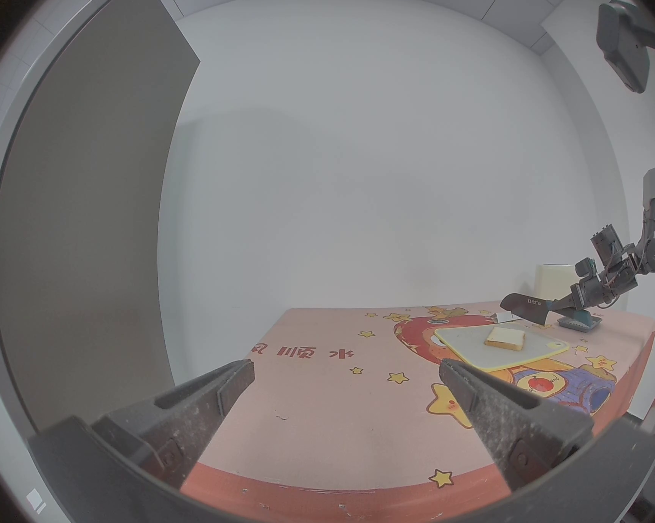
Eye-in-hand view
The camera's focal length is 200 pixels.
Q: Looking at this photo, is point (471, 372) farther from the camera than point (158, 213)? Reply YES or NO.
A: NO
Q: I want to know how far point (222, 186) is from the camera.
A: 26.6in
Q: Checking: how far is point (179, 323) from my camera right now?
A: 26.7in
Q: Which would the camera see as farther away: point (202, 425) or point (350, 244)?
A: point (350, 244)
